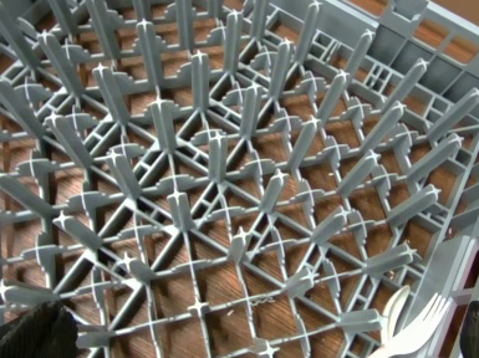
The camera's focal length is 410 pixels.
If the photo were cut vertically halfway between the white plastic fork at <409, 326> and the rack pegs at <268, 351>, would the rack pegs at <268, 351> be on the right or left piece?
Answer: Left
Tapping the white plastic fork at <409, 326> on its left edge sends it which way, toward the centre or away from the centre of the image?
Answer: Away from the centre
